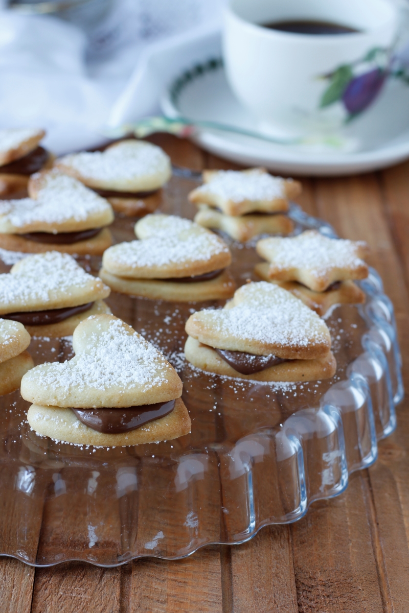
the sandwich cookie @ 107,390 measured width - 2 inches
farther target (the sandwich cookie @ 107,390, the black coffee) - The black coffee
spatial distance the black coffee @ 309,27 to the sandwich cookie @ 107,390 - 12 inches
